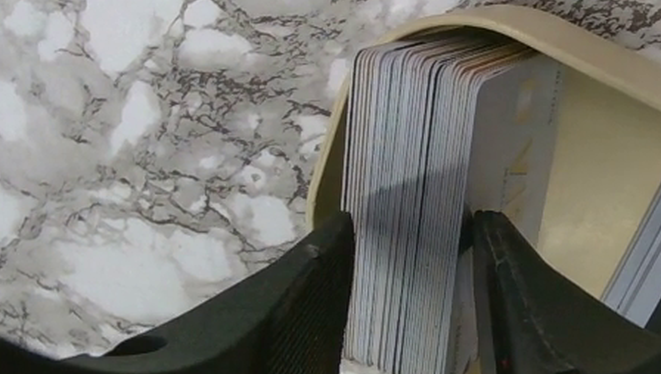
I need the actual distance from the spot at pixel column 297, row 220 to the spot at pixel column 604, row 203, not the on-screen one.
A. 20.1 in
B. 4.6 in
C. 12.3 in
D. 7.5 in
B.
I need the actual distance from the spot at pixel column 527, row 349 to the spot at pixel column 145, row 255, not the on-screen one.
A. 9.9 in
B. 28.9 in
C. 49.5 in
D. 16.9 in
A.
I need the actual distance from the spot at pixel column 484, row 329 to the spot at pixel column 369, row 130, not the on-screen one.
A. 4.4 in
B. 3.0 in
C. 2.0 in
C.
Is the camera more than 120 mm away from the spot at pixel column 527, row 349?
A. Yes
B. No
B.
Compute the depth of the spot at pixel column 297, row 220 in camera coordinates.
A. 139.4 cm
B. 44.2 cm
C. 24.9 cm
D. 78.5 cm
C.
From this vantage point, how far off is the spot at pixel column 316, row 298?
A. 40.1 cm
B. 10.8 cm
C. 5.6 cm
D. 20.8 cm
B.
